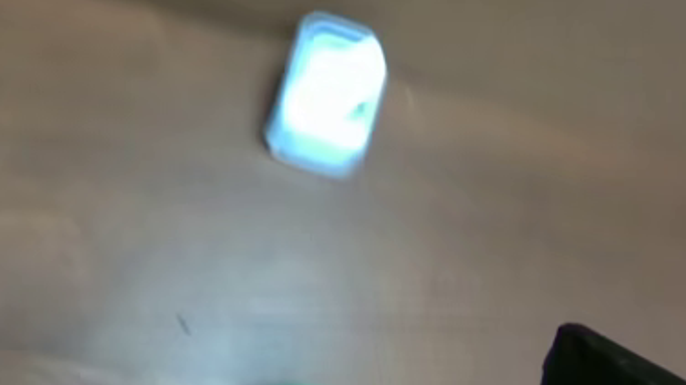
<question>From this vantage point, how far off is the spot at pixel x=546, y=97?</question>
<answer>744mm.</answer>
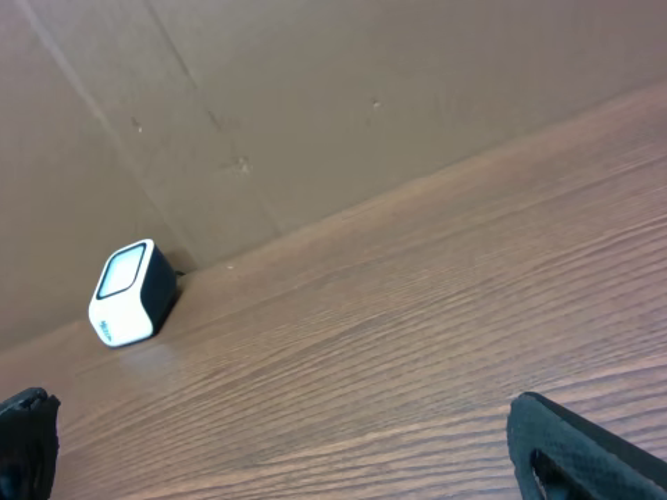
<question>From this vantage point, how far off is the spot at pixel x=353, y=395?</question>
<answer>343mm.</answer>
